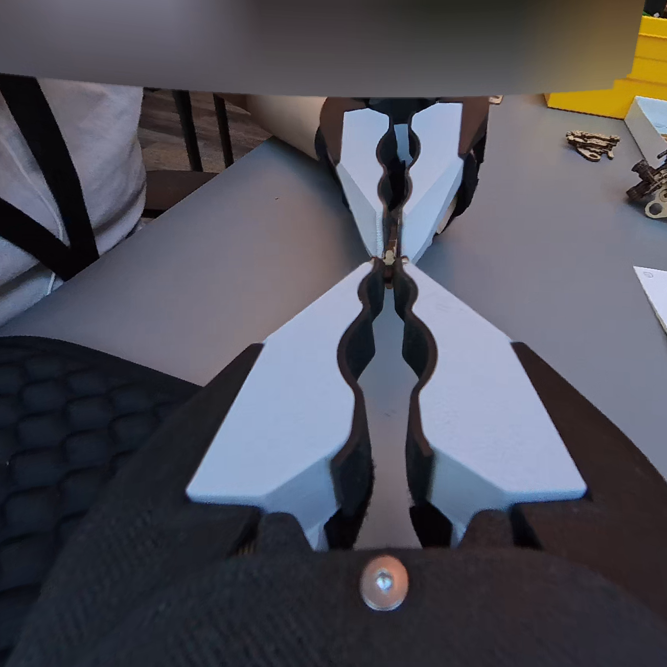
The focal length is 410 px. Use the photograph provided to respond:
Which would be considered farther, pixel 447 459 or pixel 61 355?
pixel 61 355

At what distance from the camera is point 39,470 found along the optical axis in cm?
16.9

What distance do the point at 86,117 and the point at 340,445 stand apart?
0.27 m

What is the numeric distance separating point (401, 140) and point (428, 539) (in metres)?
0.20

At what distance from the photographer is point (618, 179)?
37.4 cm

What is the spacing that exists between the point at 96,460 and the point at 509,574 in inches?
6.33

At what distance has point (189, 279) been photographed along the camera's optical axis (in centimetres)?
26.7

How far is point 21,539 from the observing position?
0.15 meters

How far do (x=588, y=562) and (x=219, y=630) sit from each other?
0.154ft

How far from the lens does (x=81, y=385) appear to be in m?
0.19

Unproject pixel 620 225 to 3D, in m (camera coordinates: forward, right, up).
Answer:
(0.316, 0.250, 0.094)

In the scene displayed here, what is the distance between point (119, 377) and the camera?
194mm

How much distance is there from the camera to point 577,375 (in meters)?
0.21

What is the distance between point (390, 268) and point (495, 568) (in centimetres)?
10.7

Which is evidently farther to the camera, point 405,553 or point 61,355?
point 61,355

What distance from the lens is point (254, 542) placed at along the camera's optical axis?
0.07 metres

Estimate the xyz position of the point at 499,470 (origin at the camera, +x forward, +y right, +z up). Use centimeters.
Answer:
(6.6, 2.8, -2.2)

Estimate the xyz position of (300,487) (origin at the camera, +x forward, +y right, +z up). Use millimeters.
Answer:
(70, -4, -24)

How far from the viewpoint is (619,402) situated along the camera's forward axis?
0.658ft

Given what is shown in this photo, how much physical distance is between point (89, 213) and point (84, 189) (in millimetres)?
15
